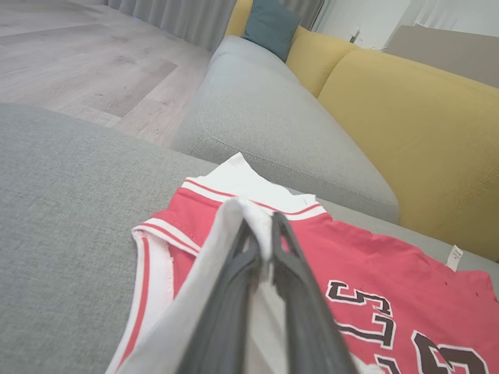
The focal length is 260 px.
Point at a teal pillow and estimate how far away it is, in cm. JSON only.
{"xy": [272, 24], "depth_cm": 227.7}
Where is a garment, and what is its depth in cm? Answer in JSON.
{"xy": [424, 322], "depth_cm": 22.2}
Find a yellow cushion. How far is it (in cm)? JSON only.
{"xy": [318, 51], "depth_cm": 170.6}
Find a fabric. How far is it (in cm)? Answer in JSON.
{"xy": [480, 157], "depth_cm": 54.9}
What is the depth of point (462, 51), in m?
1.010
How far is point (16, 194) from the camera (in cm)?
17.3
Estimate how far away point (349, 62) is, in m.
1.249
